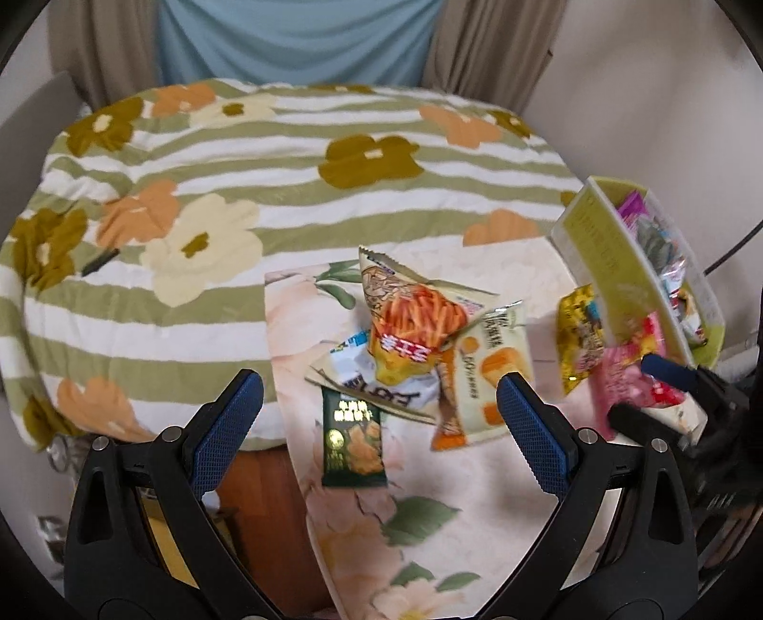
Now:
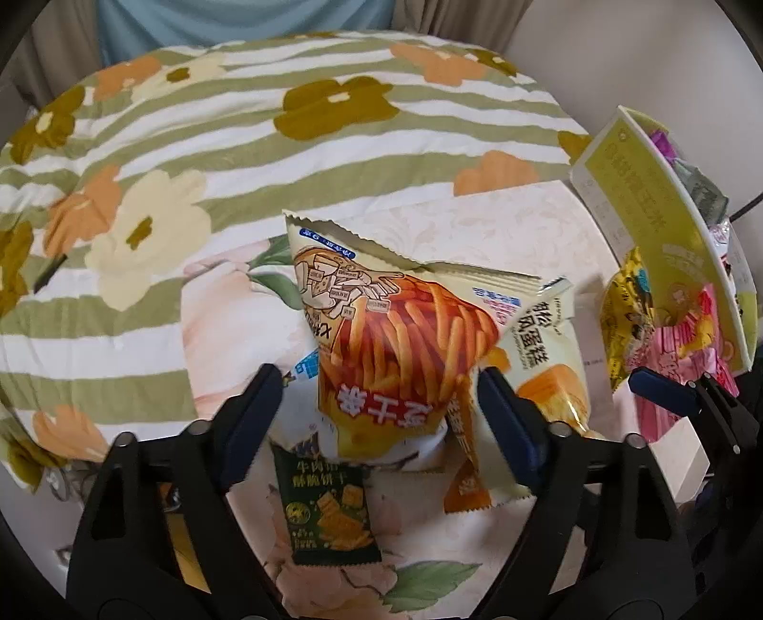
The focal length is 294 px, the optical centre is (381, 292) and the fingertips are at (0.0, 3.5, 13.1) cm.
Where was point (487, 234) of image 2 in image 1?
[477, 274]
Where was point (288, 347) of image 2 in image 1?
[341, 330]
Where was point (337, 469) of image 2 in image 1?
[366, 408]
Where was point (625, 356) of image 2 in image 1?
[574, 361]
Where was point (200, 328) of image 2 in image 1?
[278, 314]
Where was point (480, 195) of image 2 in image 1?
[480, 247]
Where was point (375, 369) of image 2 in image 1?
[402, 326]
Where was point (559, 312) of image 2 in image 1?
[514, 319]
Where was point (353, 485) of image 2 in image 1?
[375, 422]
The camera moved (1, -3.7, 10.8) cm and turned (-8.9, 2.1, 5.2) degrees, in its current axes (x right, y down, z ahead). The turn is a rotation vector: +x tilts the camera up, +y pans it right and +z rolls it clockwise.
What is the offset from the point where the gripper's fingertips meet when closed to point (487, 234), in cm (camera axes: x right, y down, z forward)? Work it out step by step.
Match in image 1: (477, 274)
Lens distortion: small
Without the rotation = (477, 274) rotated by (8.9, -2.1, -5.2) degrees = (463, 220)
Disparity in x = 463 - 487 = -24 px
Pixels from centre = 463 - 381 = 82 px
Depth = (focal length * move right - pixels from centre * move ahead) / disparity = (294 * 1 - 82 * 10.8) / (-24) = (294 - 885.6) / (-24) = -591.6 / (-24) = 24.7 cm
Right of the camera: about 9.4 cm
Down from the camera: about -5.2 cm
Offset = (right, down, depth) - fingertips = (9.4, -5.2, 24.7) - (0.0, 3.5, 13.1) = (9.4, -8.7, 11.6) cm
Is that point where the fingertips would close? no
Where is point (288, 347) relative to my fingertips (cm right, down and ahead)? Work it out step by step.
Match in image 1: (341, 330)
Lens distortion: small
Without the rotation = (341, 330) rotated by (8.9, -2.1, -5.2) degrees = (332, 288)
Disparity in y = 288 - 347 = -59 px
Pixels from centre = 288 - 292 = -4 px
Depth = (focal length * move down - pixels from centre * move ahead) / disparity = (294 * (-3.7) - (-4) * 10.8) / (-59) = (-1087.8 - (-43.2)) / (-59) = -1044.6 / (-59) = 17.7 cm
Right of the camera: about -5.9 cm
Down from the camera: about 3.5 cm
Offset = (right, down, depth) - fingertips = (-5.9, 3.5, 17.7) - (0.0, 3.5, 13.1) = (-5.9, 0.0, 4.6) cm
Is that point where the fingertips would close? no
